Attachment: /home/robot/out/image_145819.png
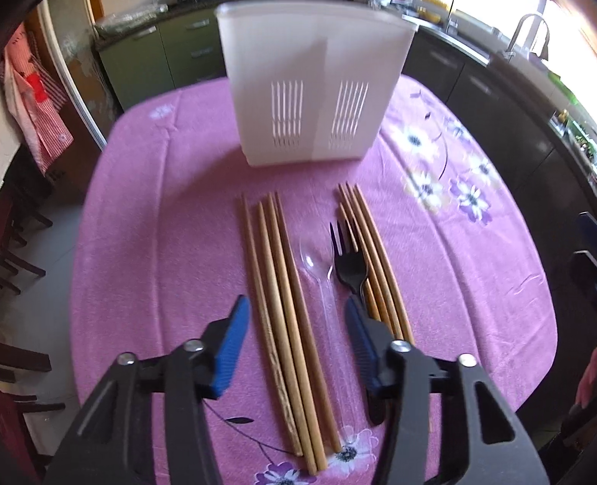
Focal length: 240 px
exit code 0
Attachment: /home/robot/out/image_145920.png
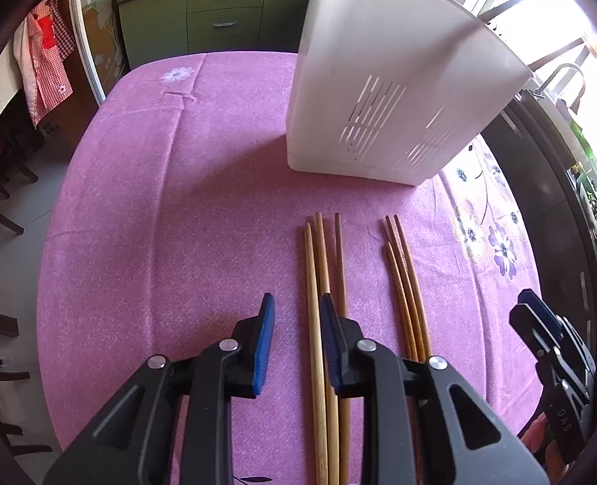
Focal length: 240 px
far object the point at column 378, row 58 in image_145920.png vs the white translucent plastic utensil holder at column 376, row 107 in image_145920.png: white translucent plastic utensil holder at column 376, row 107 in image_145920.png
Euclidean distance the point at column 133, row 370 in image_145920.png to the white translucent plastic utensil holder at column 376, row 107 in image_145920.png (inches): 8.7
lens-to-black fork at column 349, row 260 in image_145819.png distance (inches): 7.5
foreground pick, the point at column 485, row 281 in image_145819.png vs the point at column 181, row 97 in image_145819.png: point at column 485, row 281 in image_145819.png
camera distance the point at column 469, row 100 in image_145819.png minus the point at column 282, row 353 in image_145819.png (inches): 15.1
